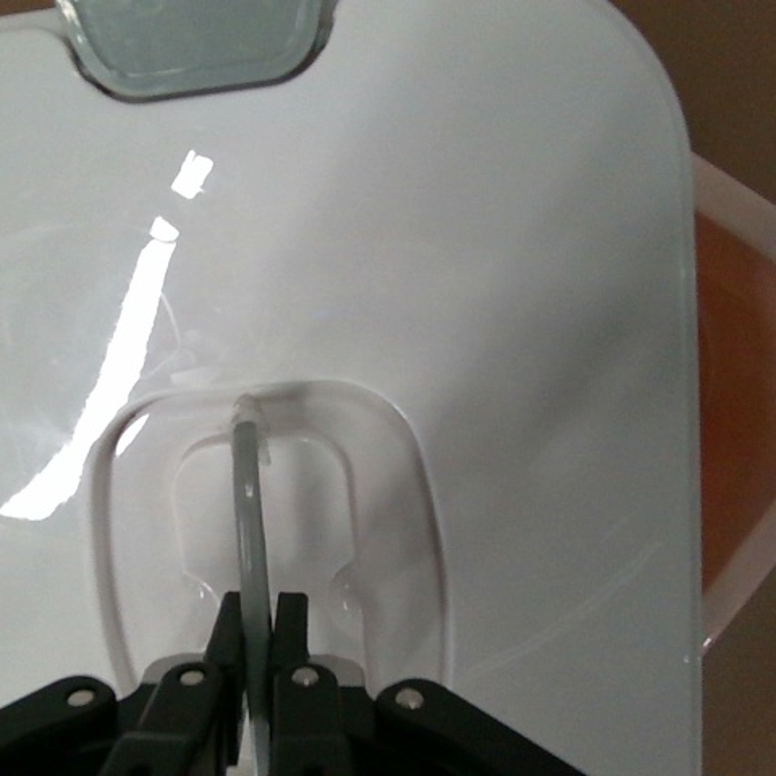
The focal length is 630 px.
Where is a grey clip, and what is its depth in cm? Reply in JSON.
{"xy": [193, 39], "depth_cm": 16.3}
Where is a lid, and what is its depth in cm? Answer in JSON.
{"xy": [427, 243], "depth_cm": 17.6}
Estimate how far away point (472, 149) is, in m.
0.171
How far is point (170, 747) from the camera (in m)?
0.090
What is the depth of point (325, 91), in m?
0.168
